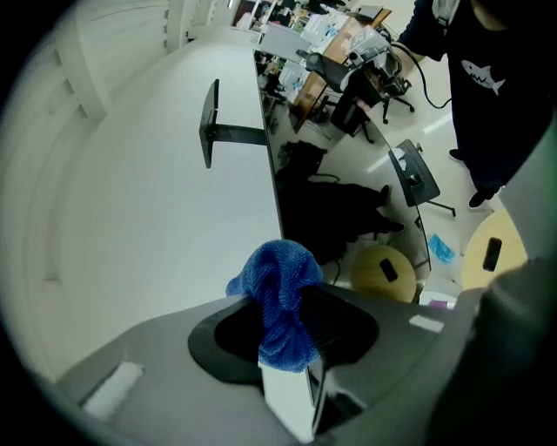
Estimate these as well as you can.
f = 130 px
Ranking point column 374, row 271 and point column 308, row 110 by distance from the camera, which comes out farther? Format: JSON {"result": "point column 308, row 110"}
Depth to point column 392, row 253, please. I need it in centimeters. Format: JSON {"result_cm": 75.4}
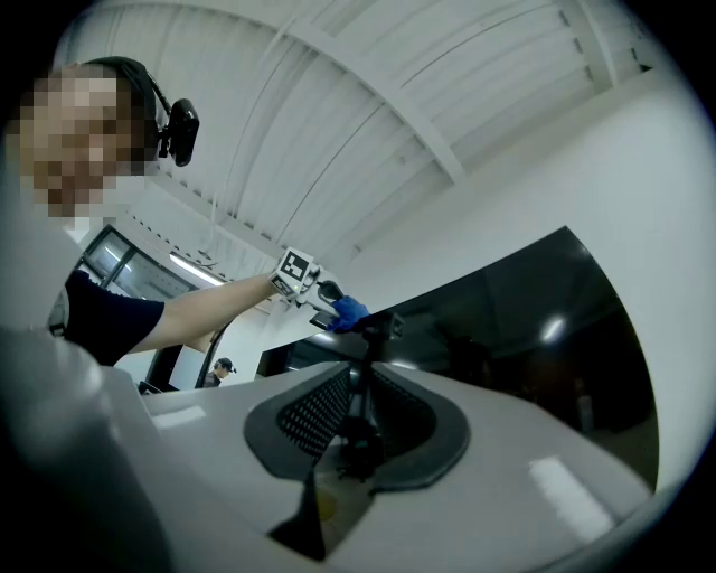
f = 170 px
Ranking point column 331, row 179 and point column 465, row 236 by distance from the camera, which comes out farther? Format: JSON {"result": "point column 331, row 179"}
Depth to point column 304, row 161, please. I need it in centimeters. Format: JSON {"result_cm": 112.9}
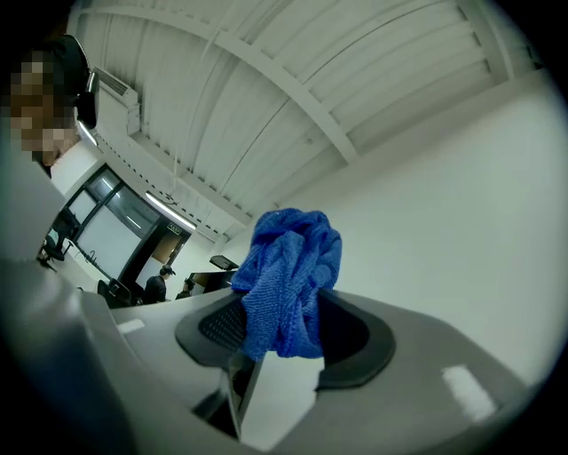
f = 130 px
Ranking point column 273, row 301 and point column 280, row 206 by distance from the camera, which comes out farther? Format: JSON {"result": "point column 280, row 206"}
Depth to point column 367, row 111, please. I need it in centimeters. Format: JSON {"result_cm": 76.4}
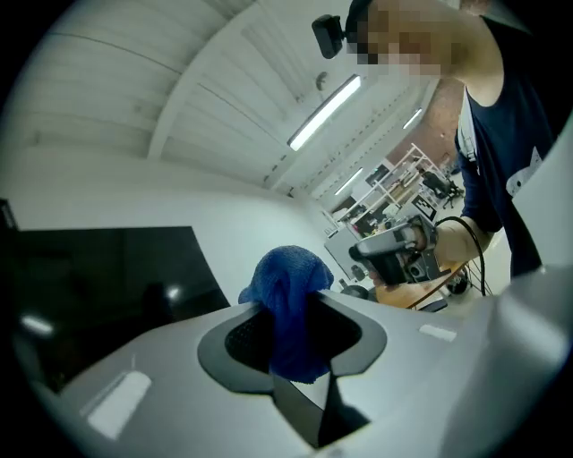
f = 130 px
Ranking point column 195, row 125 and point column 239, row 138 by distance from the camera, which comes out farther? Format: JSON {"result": "point column 239, row 138"}
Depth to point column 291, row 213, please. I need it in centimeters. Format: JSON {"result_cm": 222.6}
